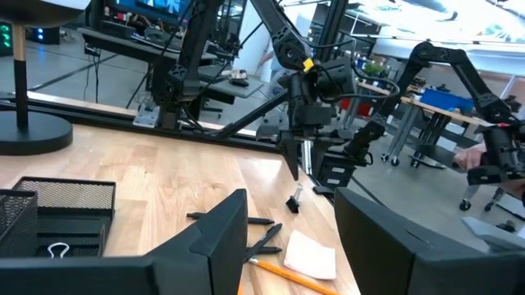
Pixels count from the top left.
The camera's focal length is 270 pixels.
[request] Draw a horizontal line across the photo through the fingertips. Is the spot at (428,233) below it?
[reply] yep
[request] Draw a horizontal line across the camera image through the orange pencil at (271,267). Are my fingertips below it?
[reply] nope
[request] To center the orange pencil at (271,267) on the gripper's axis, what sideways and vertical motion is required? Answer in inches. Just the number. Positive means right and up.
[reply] [-0.1, -8.3]
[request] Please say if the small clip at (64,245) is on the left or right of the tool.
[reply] left
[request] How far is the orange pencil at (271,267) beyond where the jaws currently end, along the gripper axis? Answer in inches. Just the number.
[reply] 7.2
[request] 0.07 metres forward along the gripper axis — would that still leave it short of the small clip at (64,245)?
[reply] yep
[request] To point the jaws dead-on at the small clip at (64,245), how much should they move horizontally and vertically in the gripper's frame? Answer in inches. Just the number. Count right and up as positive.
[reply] [-8.2, -4.8]
